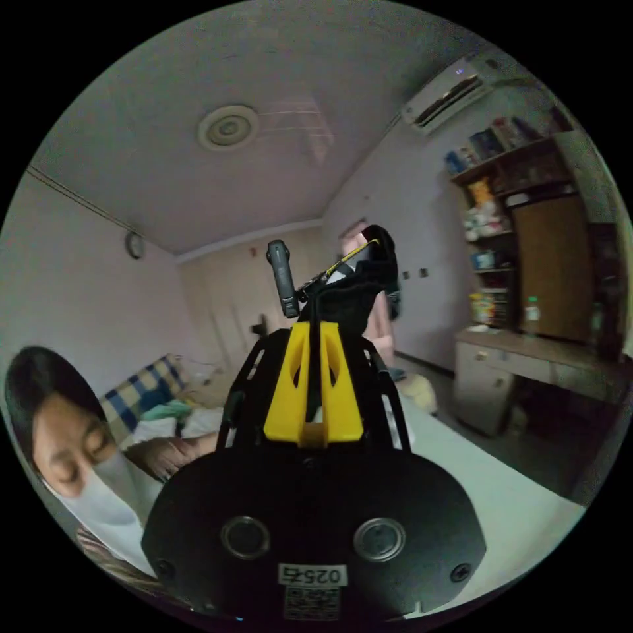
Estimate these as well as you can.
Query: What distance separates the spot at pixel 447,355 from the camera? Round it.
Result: It's 183 cm away.
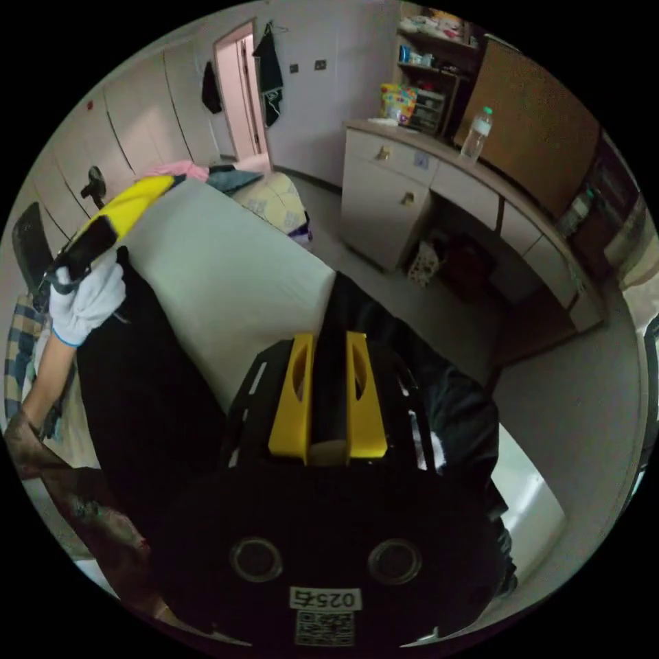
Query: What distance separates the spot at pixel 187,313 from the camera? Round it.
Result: It's 19 cm away.
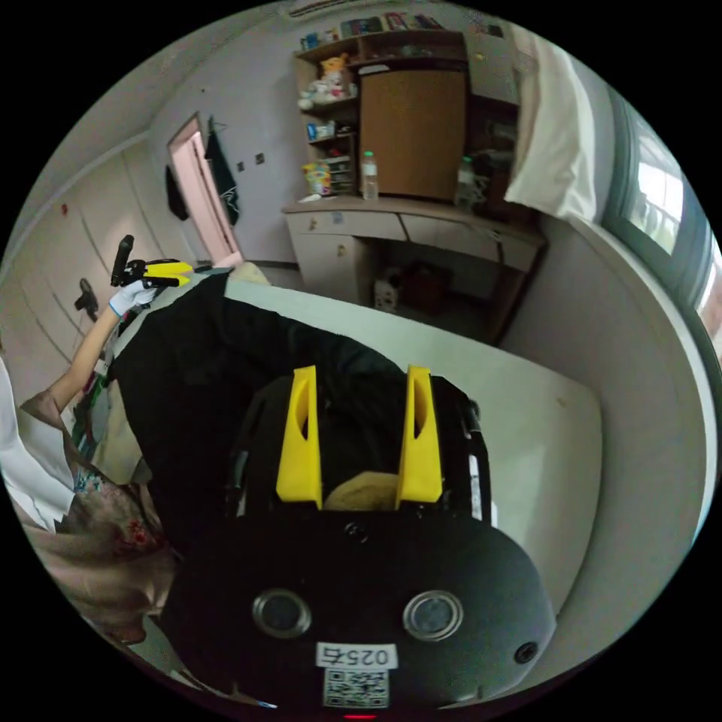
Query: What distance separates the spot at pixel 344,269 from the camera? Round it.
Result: It's 127 cm away.
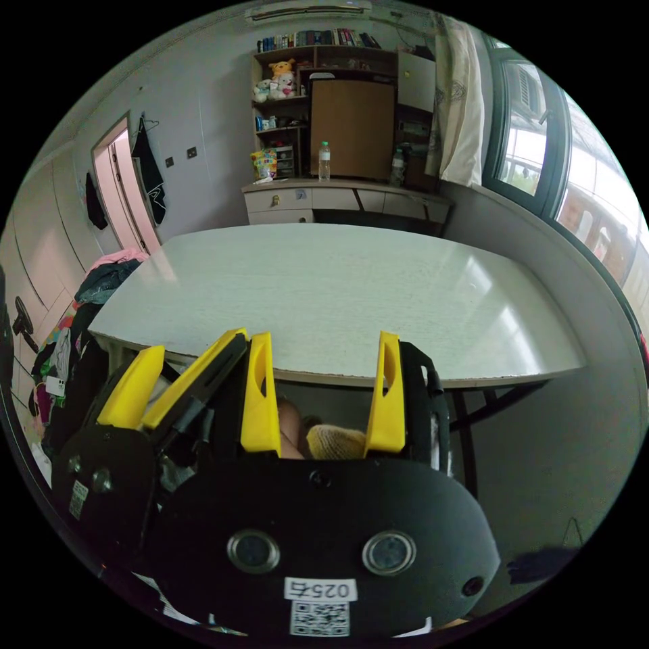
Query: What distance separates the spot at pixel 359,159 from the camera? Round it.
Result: It's 96 cm away.
